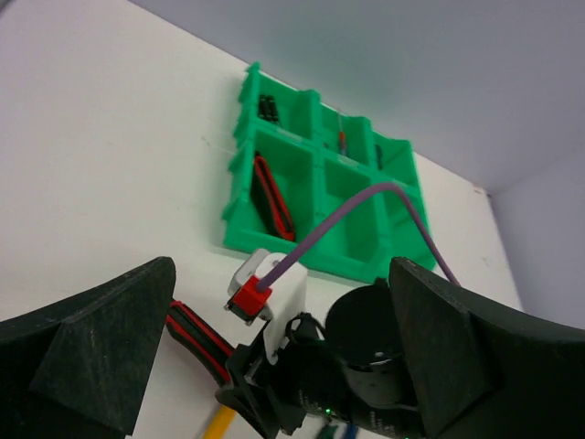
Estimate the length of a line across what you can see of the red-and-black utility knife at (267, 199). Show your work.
Physical size ≈ 4.4 cm
Opposite edges: (255, 205), (281, 194)
Apparent size = √((281 - 255)² + (205 - 194)²) = 28 px
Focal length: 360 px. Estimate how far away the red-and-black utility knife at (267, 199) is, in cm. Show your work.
Depth = focal length × physical size / apparent size = 360 × 4.4 / 28 = 56.6 cm
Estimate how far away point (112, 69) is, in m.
0.52
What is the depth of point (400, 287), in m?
0.13
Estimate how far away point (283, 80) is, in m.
0.74
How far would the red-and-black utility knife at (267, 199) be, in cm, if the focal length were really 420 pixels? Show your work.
Depth = focal length × physical size / apparent size = 420 × 4.4 / 28 = 66.0 cm
